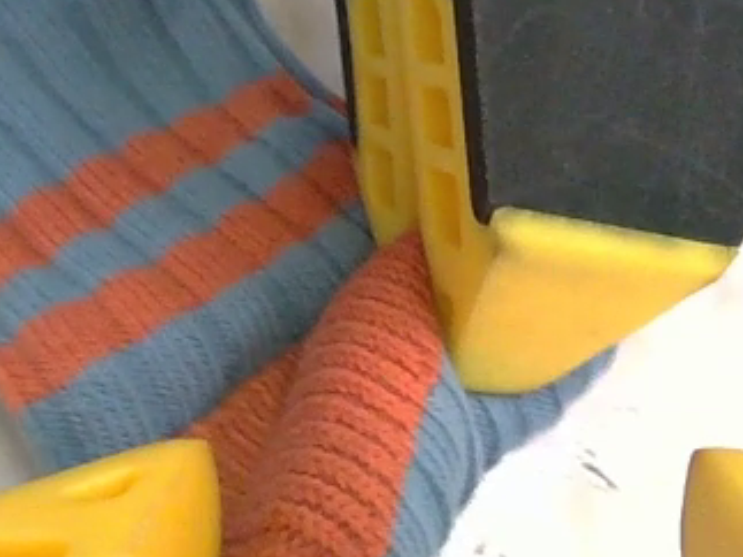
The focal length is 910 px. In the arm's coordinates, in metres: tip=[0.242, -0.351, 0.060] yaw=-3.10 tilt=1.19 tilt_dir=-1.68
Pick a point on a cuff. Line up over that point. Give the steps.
Cuff: at (346, 406)
Spot straight below the gripper: (401, 538)
Offset right in the picture: about -0.008 m
Offset up in the picture: about 0.014 m
Picture right, in the arm's axes = (cos(yaw), sin(yaw)) = (cos(-3.10), sin(-3.10)) = (-0.999, -0.042)
Picture up, in the arm's axes = (-sin(yaw), cos(yaw)) = (0.042, -0.999)
Move = offset right * picture right + offset up * picture up = -0.008 * (-0.999, -0.042) + 0.014 * (0.042, -0.999) = (0.009, -0.014) m
Target = tip + move = (0.242, -0.351) + (0.009, -0.014) = (0.251, -0.365) m
Length of the move = sqrt(0.009^2 + (-0.014)^2) = 0.017 m
Already lined up (within 0.02 m)? 0.017 < 0.02, so yes
